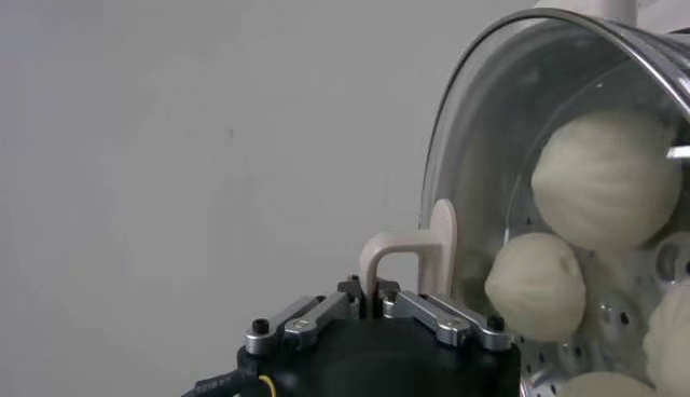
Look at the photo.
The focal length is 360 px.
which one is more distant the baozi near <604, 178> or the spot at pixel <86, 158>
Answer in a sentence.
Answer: Ranking the baozi near <604, 178> and the spot at pixel <86, 158> by depth, the farther comes out as the spot at pixel <86, 158>.
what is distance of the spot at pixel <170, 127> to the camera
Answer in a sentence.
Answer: The spot at pixel <170, 127> is at a depth of 49.4 cm.
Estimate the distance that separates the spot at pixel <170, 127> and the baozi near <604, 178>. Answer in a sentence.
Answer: Between the spot at pixel <170, 127> and the baozi near <604, 178>, the distance is 49.8 cm.
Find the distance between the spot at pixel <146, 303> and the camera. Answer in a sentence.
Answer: The camera sees the spot at pixel <146, 303> at a depth of 50.9 cm.
